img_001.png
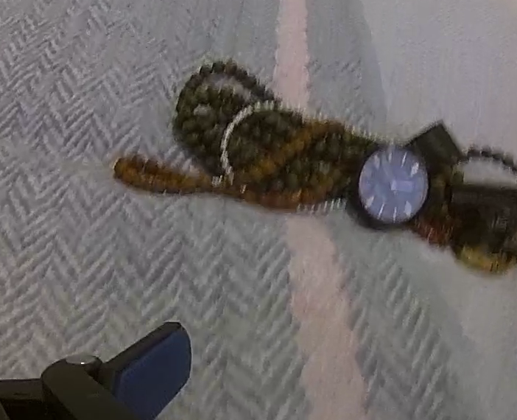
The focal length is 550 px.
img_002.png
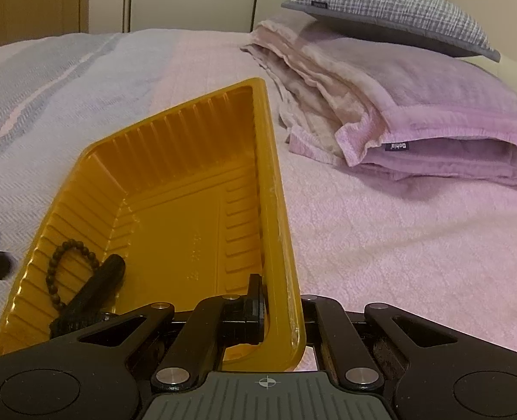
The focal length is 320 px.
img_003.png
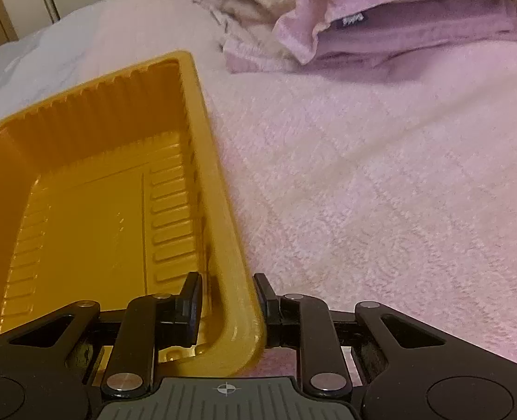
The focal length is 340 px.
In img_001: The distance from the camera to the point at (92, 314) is 204 millimeters.
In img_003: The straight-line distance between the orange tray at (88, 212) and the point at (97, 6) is 1002 millimeters.
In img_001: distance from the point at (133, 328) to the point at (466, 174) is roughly 218 millimeters
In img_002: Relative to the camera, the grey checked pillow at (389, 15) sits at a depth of 480 millimeters.
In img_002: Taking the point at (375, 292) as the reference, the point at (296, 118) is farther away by 259 millimeters.
